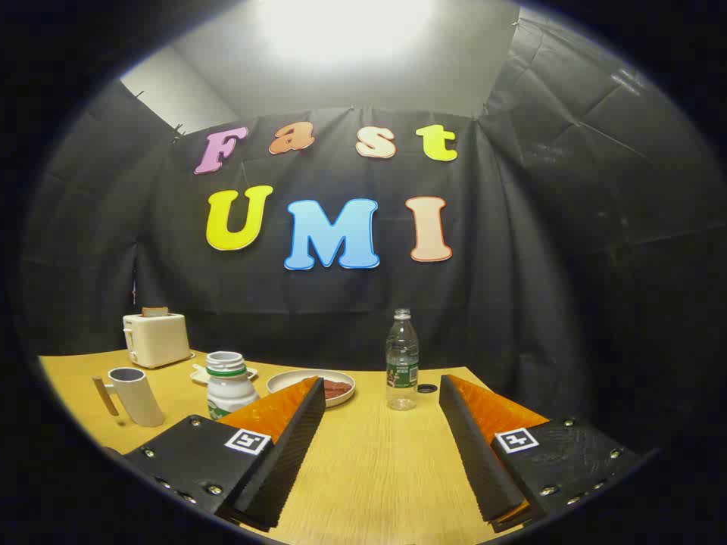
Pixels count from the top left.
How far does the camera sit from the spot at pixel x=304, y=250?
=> Somewhere near 0.966 metres.
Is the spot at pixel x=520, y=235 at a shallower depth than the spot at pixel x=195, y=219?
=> Yes.
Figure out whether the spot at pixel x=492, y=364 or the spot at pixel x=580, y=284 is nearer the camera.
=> The spot at pixel x=580, y=284 is closer.
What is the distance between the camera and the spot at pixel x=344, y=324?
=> Somewhere near 0.930 metres.
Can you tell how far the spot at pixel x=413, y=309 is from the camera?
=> Its depth is about 0.927 metres.
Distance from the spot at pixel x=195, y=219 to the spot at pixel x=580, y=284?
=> About 1.714 metres.
